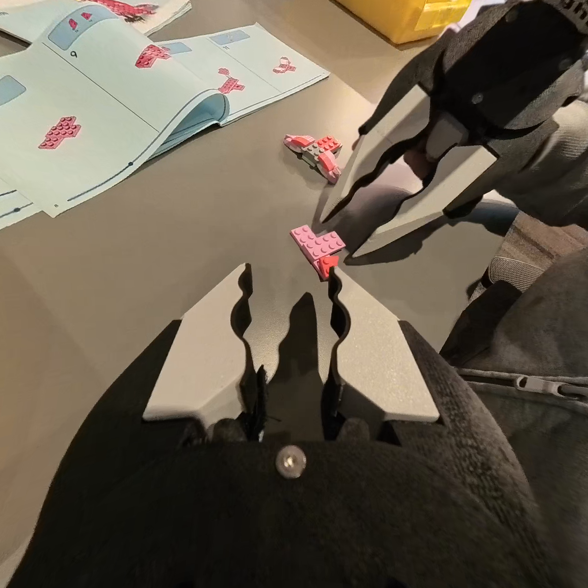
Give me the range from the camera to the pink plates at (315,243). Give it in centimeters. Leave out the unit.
19.0

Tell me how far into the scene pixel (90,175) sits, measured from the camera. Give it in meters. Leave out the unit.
0.173

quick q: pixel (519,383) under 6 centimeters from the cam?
no

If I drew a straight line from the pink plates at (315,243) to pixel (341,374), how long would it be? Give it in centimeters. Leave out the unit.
13.3

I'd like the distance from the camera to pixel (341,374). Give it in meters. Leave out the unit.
0.073

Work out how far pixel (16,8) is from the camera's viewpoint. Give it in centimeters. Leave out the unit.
22.0

